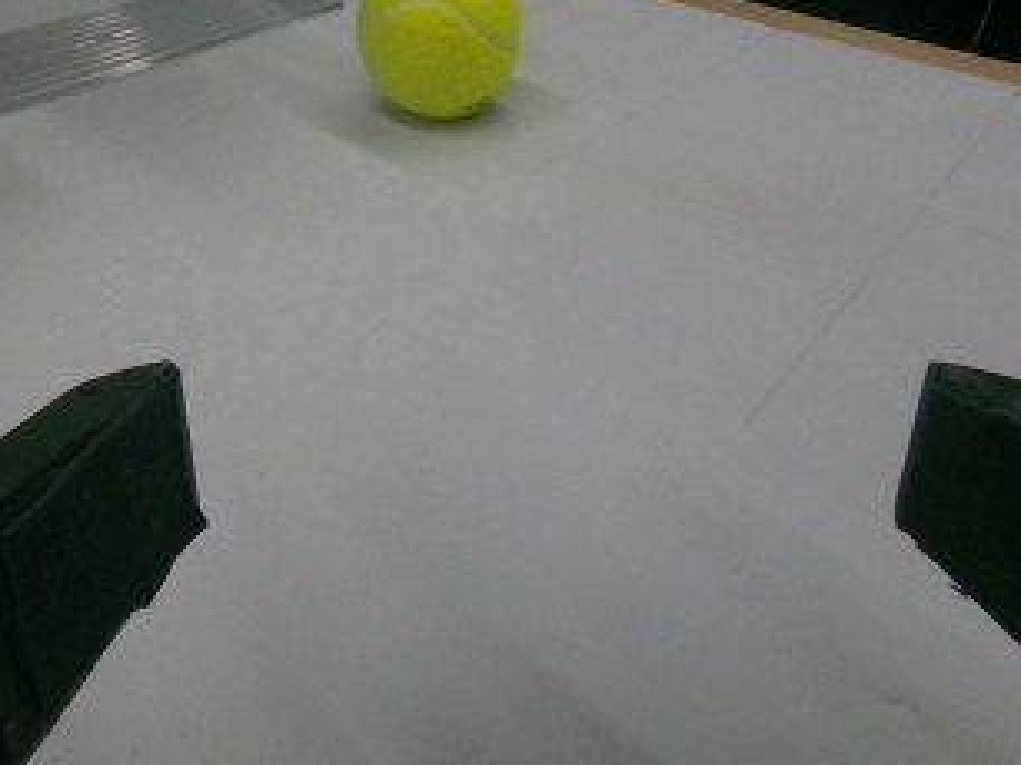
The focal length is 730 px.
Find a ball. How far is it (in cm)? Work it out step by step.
Location: (440, 38)
Edges: (357, 43), (520, 43)
Size in the image = 520 − 357 = 163 px
Physical size ≈ 6.3 cm
Distance = focal length × physical size ÷ size in the image = 730 × 6.3 ÷ 163 = 28.2 cm
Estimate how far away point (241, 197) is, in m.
0.257
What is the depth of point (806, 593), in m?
0.146
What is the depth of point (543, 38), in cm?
38.0
